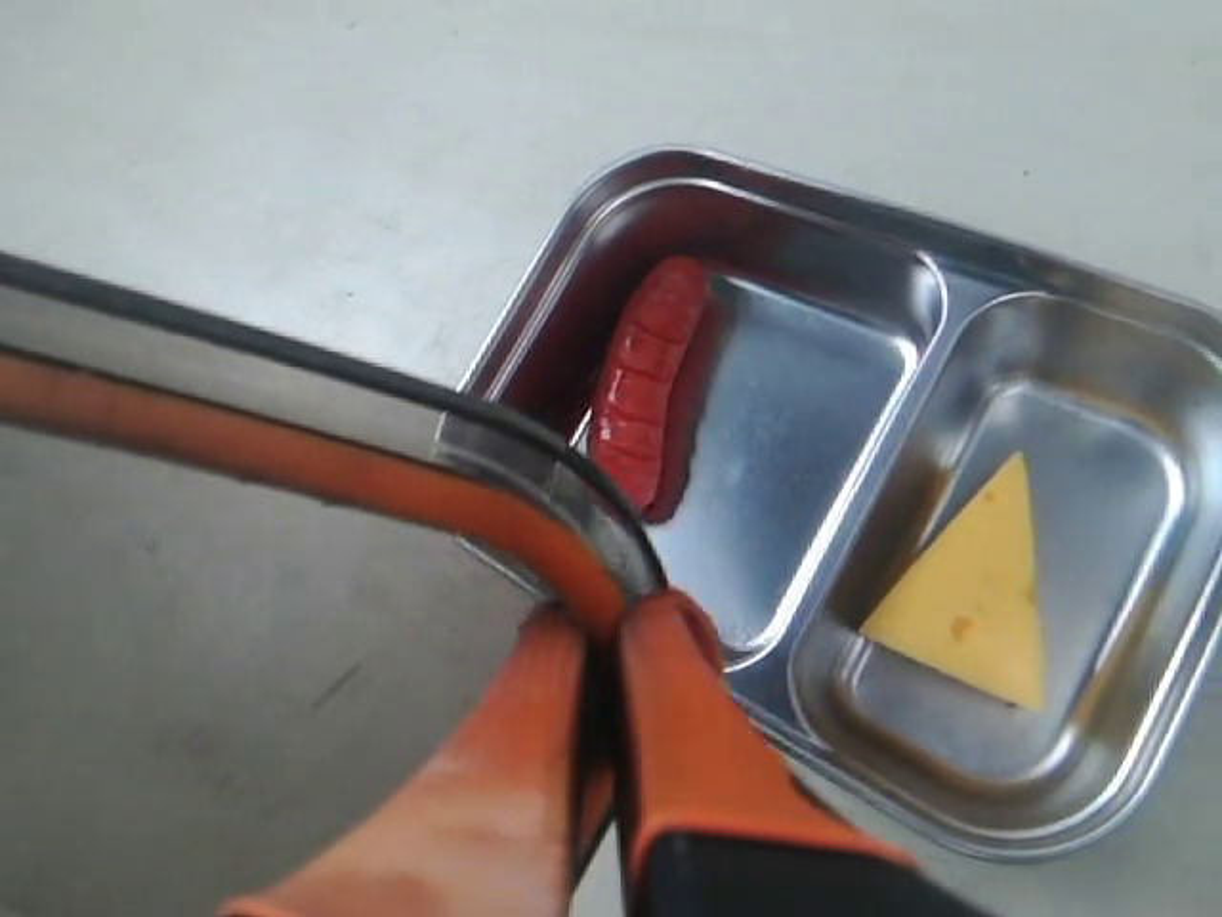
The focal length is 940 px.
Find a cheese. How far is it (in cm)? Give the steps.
Pixel: (961, 612)
Edges: (948, 675), (1028, 502)
Apparent size = sqrt((1028 - 948)^2 + (675 - 502)^2) = 191 px
Real size ≈ 5.4 cm
Distance from the camera = focal length * real size / apparent size = 940 * 5.4 / 191 = 26.6 cm
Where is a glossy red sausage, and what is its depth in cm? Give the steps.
Pixel: (634, 405)
Edges: (601, 376), (674, 388)
Apparent size = sqrt((674 - 601)^2 + (388 - 376)^2) = 74 px
Real size ≈ 2.7 cm
Distance from the camera = focal length * real size / apparent size = 940 * 2.7 / 74 = 34.3 cm
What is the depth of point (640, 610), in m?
0.109
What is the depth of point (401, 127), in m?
0.442
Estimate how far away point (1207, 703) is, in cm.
26.7
